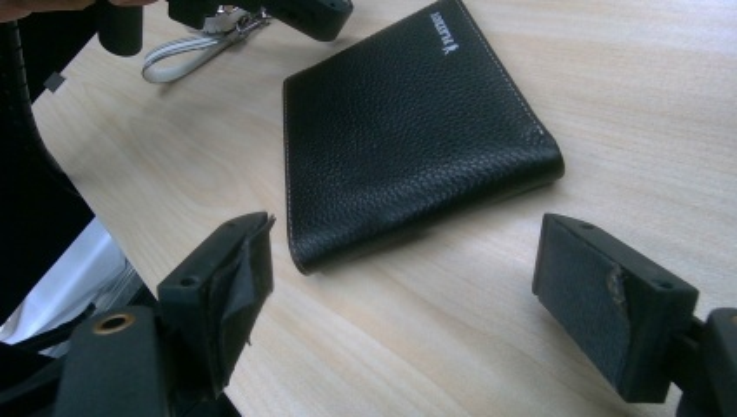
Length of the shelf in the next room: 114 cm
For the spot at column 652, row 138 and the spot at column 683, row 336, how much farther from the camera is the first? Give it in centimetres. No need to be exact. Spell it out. six centimetres
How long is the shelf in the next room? 114 cm
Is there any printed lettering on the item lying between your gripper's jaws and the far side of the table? Yes, there is.
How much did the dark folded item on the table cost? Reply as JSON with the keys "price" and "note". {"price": null, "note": "The price can't be told from the photo."}
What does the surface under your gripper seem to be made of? It seems to be made of light-coloured wood or a wood-look laminate.
